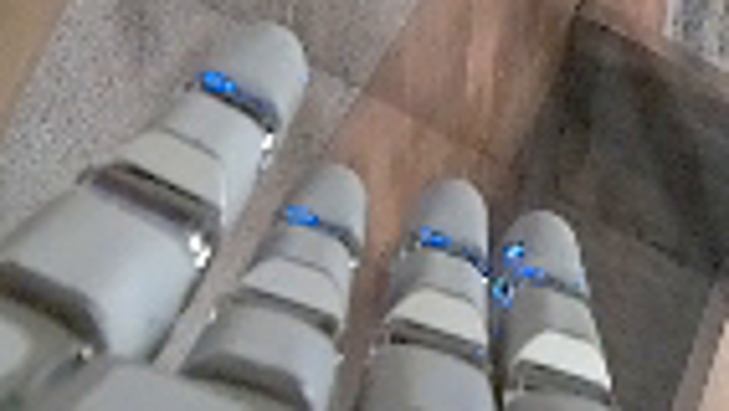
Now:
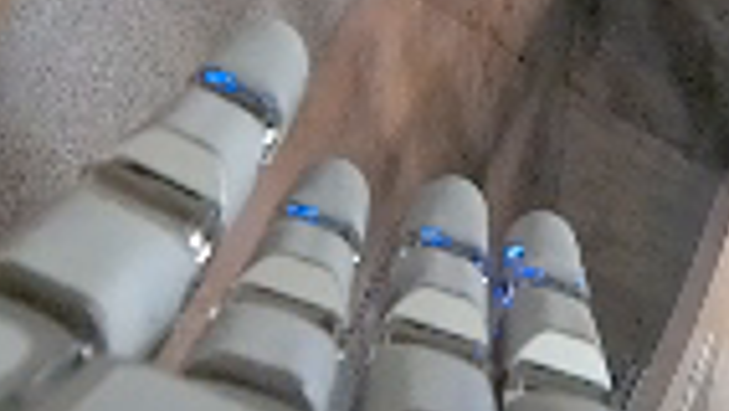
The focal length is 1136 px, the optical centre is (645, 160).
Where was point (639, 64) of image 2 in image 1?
[627, 172]
